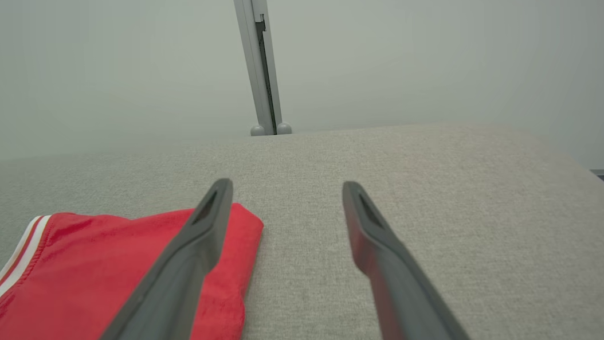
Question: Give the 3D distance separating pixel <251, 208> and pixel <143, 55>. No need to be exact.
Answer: 0.56 m

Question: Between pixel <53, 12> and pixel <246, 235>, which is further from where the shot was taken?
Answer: pixel <53, 12>

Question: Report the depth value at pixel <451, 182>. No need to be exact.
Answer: 0.30 m

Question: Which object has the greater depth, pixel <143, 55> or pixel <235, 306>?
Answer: pixel <143, 55>

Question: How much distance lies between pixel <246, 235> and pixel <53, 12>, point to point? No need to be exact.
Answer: 0.74 m

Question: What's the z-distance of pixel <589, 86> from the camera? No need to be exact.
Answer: 0.62 m

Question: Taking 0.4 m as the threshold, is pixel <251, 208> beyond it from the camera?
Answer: no

